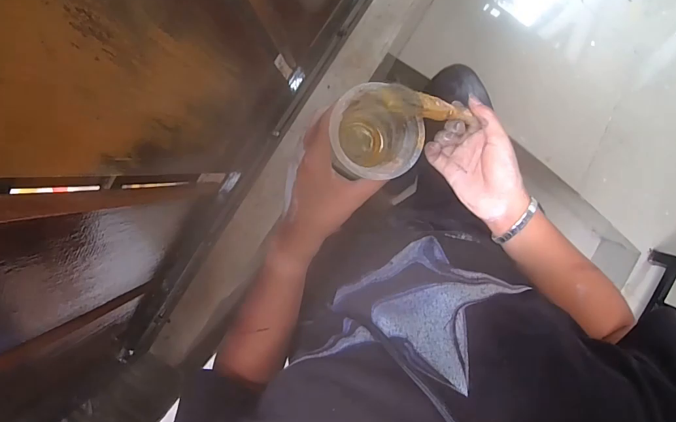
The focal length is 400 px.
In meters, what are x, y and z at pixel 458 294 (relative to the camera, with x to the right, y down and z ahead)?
(0.103, 0.072, 0.327)

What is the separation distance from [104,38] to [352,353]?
0.265m

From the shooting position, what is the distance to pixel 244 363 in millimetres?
425

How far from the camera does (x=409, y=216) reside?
1.879 feet

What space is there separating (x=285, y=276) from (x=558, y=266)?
0.951 feet

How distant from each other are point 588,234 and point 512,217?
115.9cm

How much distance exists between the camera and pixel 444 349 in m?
0.276

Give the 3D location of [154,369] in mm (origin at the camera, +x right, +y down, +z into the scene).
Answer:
(-337, 315, 669)

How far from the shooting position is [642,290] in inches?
38.37

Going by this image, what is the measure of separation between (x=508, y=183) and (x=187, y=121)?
1.012 feet

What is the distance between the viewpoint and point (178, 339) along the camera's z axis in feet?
2.347

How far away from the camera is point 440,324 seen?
0.301 metres

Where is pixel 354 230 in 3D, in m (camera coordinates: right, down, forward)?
(0.025, 0.029, 0.587)

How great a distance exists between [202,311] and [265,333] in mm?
336

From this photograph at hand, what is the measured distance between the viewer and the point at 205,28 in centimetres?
23.9

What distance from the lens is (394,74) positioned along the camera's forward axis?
1.013 meters

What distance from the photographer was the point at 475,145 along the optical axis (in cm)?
42.2
